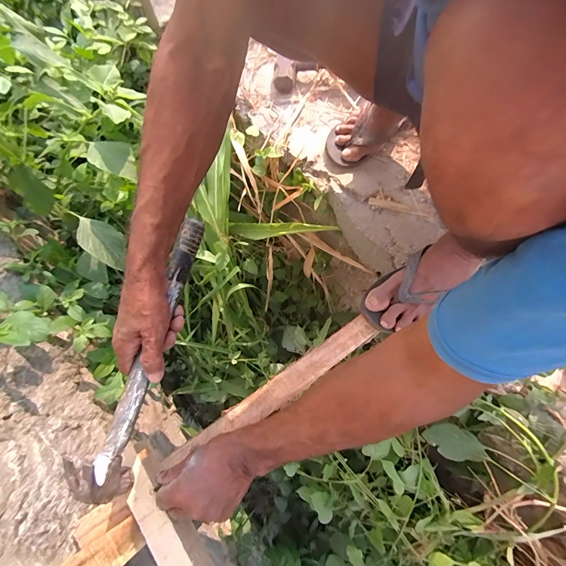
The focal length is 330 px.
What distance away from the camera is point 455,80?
150 mm

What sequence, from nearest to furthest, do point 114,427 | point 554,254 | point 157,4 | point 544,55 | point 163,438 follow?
point 544,55 < point 554,254 < point 114,427 < point 163,438 < point 157,4

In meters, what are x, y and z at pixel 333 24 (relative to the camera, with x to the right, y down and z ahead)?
(0.063, -0.323, 0.413)

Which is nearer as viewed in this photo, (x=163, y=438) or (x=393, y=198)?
(x=393, y=198)

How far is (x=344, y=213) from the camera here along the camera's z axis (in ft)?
2.203

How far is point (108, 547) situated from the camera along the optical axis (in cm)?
34.2

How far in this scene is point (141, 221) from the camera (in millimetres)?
356

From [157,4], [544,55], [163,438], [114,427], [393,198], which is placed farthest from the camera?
[157,4]

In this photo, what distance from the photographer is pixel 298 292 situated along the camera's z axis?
0.969 m

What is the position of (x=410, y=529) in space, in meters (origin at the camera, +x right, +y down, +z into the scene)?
(0.209, 0.403, 0.546)

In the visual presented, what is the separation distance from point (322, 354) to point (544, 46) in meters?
0.439

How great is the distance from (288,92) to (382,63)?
0.368 metres

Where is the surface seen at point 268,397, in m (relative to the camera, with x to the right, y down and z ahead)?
(-0.022, 0.170, 0.497)

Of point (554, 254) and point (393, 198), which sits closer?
point (554, 254)

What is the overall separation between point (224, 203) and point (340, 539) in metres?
0.853

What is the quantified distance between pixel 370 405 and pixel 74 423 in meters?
0.545

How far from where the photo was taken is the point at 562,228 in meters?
0.166

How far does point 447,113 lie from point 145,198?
295 mm

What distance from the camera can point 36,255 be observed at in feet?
2.367

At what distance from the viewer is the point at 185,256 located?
0.459 metres

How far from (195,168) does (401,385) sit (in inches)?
11.78

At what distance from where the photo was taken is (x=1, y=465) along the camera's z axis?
44.0 cm

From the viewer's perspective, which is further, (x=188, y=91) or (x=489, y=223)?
(x=188, y=91)
